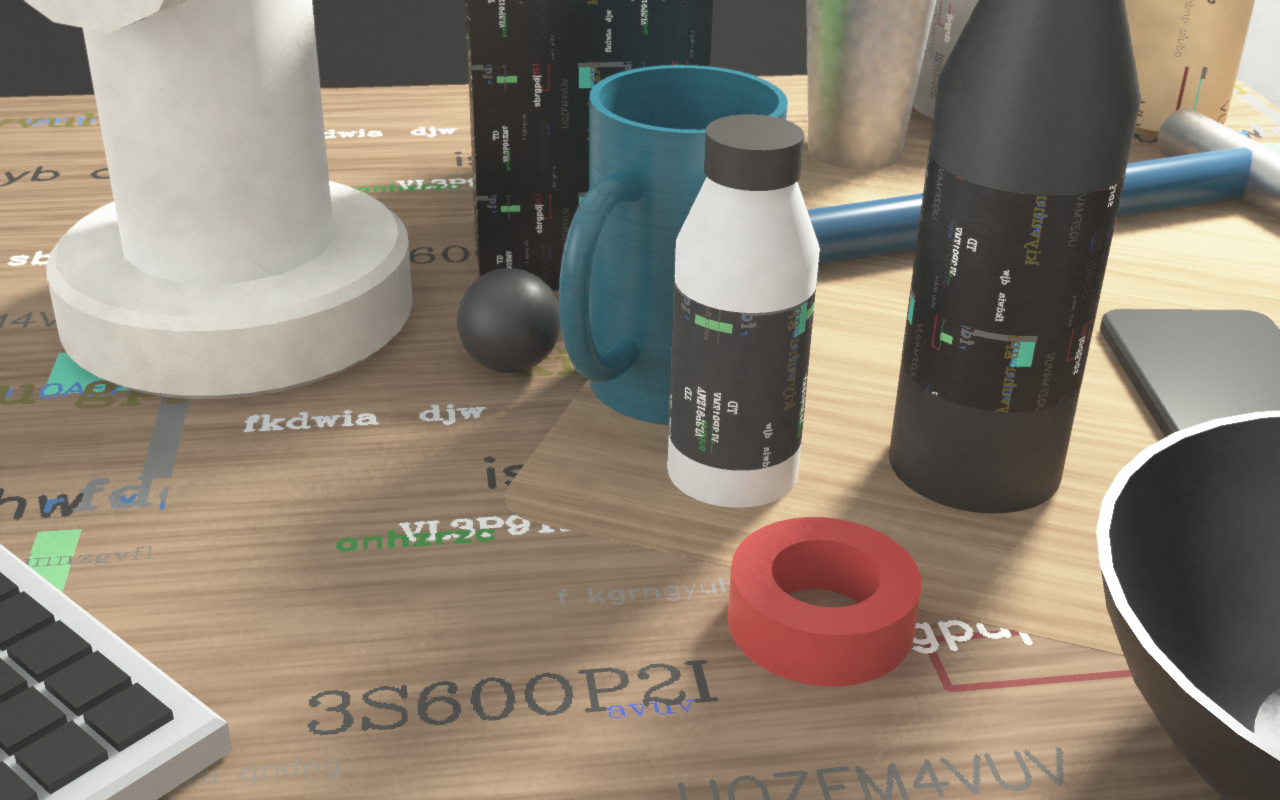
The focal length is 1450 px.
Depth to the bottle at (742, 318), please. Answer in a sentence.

Looking through the camera, the bottle at (742, 318) is about 44.9 centimetres away.

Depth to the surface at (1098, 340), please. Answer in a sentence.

Looking through the camera, the surface at (1098, 340) is about 59.1 centimetres away.

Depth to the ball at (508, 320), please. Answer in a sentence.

Looking through the camera, the ball at (508, 320) is about 53.4 centimetres away.

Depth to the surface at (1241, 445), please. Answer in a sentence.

Looking through the camera, the surface at (1241, 445) is about 42.5 centimetres away.

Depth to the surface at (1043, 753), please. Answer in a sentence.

Looking through the camera, the surface at (1043, 753) is about 39.2 centimetres away.

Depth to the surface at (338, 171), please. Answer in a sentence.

Looking through the camera, the surface at (338, 171) is about 72.6 centimetres away.

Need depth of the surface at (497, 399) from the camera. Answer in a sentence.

The range from the camera to the surface at (497, 399) is 54.2 centimetres.

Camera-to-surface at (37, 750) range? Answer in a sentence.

The distance from the camera to the surface at (37, 750) is 36.2 centimetres.

